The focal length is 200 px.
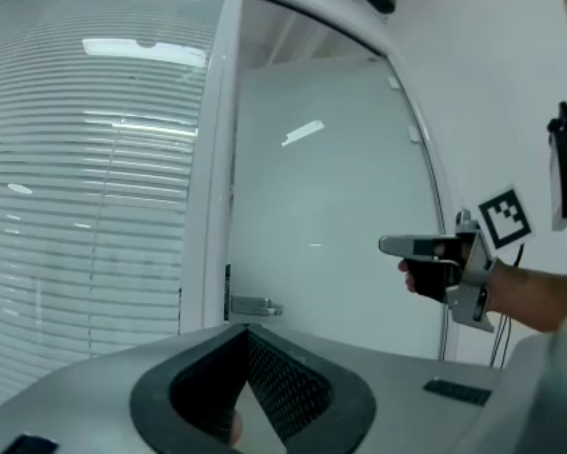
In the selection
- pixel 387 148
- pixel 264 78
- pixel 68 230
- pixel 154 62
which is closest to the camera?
pixel 68 230

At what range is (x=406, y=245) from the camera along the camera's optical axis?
251 millimetres

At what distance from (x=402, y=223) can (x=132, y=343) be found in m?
0.818

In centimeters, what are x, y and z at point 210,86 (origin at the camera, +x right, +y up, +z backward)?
(-14.4, 30.6, -36.0)

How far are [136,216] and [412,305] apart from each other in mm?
812

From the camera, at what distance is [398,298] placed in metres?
0.626

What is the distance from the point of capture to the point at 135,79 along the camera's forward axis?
290 millimetres

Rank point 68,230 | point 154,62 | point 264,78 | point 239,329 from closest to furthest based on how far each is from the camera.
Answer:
1. point 239,329
2. point 68,230
3. point 154,62
4. point 264,78

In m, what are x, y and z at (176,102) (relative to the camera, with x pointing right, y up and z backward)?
(-0.202, 0.254, -0.326)

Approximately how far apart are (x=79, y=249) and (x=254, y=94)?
1.095m

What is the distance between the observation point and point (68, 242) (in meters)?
0.206

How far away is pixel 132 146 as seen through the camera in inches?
10.87

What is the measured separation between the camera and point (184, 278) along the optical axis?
0.284 m

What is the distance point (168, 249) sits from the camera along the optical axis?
11.17 inches

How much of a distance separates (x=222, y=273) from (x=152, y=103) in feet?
1.167

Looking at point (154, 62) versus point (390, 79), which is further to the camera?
point (390, 79)

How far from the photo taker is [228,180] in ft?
1.137

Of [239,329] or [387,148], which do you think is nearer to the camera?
[239,329]

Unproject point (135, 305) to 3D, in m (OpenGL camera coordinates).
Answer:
(-0.226, -0.126, -0.247)

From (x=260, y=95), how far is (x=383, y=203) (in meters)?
0.812

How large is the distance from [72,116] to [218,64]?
1.117 feet

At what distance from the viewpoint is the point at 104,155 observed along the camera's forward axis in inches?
9.86

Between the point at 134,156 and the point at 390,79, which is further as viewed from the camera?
the point at 390,79
